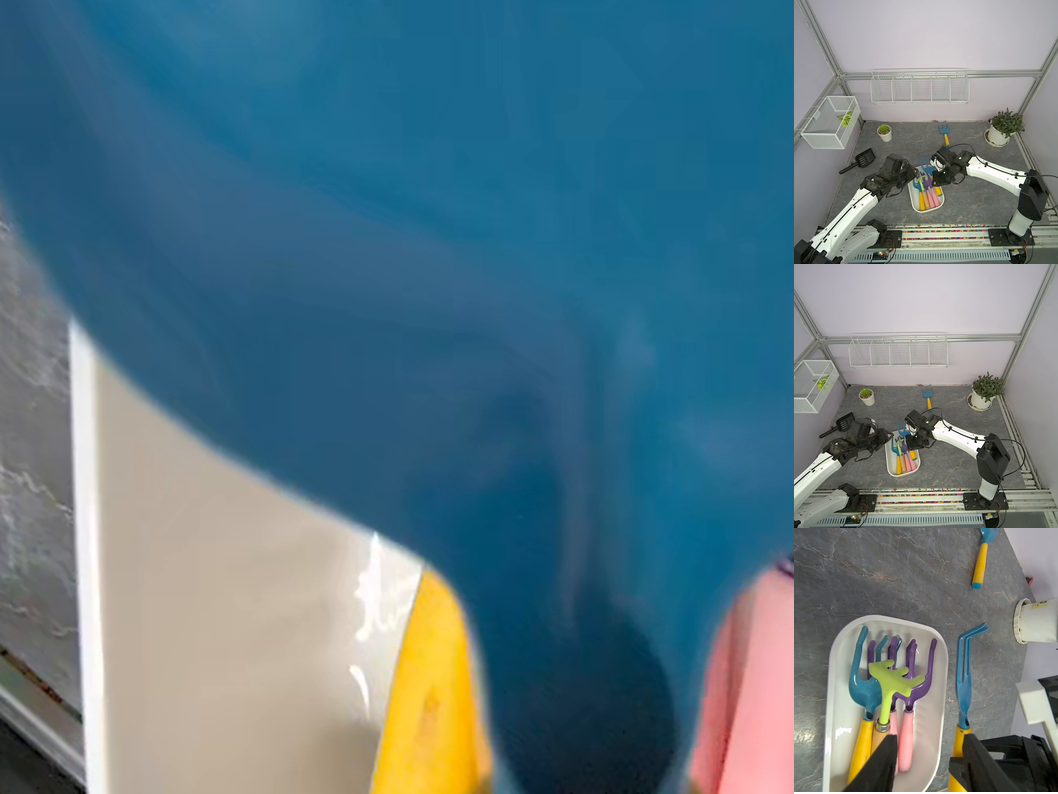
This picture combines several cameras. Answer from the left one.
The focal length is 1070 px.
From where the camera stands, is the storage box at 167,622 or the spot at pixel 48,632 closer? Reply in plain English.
Of the spot at pixel 48,632 and the storage box at 167,622, the one nearer the lens is the storage box at 167,622.
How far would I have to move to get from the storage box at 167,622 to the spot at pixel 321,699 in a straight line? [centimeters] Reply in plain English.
Taking depth into account, the storage box at 167,622 and the spot at pixel 321,699 are 4.6 centimetres apart.
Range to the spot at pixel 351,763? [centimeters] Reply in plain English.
The scene depth at the spot at pixel 351,763 is 24.2 centimetres.
